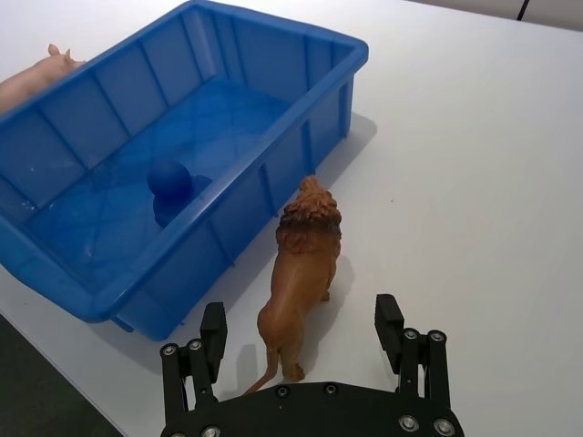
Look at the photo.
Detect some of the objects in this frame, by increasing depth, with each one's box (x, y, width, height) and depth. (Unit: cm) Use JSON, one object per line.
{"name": "brown lion figurine", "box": [245, 176, 97, 218], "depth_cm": 17.6}
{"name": "blue rubber duck", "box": [148, 159, 63, 69], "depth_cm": 23.3}
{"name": "pink pig figurine", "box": [0, 44, 85, 70], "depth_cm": 30.1}
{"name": "blue plastic bin", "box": [0, 1, 368, 339], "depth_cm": 33.3}

